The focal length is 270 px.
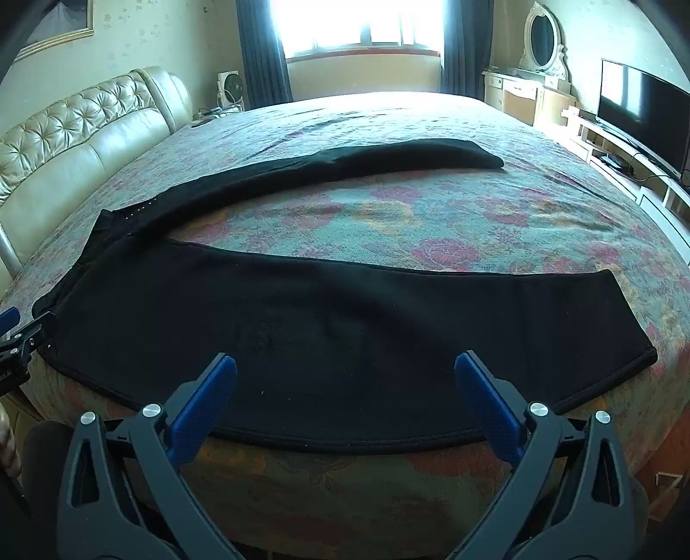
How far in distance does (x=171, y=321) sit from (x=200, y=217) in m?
0.20

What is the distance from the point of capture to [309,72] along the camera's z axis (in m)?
2.31

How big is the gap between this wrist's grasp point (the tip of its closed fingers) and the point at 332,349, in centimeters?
5.5

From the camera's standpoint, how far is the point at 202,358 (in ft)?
0.60

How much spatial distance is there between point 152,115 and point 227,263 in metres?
1.57

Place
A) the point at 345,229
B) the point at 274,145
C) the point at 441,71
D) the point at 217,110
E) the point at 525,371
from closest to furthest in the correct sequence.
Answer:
the point at 525,371 < the point at 345,229 < the point at 274,145 < the point at 217,110 < the point at 441,71

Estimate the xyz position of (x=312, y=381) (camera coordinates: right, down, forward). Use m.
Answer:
(-0.021, 0.069, 0.166)

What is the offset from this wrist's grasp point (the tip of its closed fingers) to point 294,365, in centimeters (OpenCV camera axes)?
(-3.6, 2.5, 4.6)

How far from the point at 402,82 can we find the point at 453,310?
3148 mm

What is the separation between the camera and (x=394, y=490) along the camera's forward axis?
0.368 ft

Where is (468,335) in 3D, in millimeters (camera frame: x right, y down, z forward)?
(89, 42, 175)

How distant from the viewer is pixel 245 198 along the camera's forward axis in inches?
14.23

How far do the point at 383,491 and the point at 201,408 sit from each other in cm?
11.2

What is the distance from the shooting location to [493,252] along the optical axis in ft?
0.79

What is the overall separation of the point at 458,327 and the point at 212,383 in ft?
0.54

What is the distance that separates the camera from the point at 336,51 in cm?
214.1

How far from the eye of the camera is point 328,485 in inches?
4.64

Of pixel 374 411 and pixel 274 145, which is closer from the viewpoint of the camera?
pixel 374 411

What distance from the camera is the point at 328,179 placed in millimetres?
375

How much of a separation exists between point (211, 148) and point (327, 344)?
31.47 inches

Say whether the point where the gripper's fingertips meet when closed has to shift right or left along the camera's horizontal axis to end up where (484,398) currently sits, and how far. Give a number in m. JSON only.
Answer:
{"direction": "right", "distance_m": 0.047}

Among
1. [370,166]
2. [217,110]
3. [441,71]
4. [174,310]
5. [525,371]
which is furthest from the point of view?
[441,71]

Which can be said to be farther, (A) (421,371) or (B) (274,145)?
(B) (274,145)

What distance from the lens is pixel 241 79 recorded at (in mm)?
2208

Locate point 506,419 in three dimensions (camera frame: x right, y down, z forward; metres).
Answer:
(0.049, 0.043, 0.061)

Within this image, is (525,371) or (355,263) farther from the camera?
(355,263)

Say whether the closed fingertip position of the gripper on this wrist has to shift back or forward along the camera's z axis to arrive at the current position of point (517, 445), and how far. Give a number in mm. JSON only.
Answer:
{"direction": "back", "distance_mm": 78}
